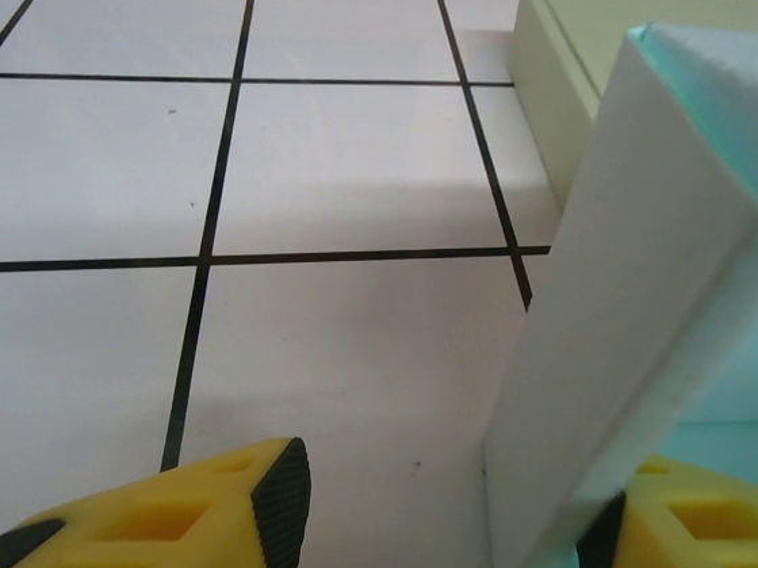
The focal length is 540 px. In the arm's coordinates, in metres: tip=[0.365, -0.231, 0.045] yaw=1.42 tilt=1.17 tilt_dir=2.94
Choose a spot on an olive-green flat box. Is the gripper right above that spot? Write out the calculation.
Olive-green flat box: pixel (569, 57)
Going straight down, the gripper lands at: (416, 526)
Gap right in the image ≈ 0.047 m
Gap up in the image ≈ 0.145 m
Image right, in the arm's axes = (cos(yaw), sin(yaw)) = (cos(1.42), sin(1.42)) = (0.150, 0.989)
Image up, in the arm's axes = (-sin(yaw), cos(yaw)) = (-0.989, 0.150)
Move = gap right * image right + gap up * image up = 0.047 * (0.150, 0.989) + 0.145 * (-0.989, 0.150) = (-0.136, 0.068) m
Target = tip + move = (0.365, -0.231) + (-0.136, 0.068) = (0.229, -0.163) m
Distance to move = sqrt((-0.136)^2 + 0.068^2) = 0.152 m
Lined up (within 0.02 m)? 0.152 >= 0.02, so no
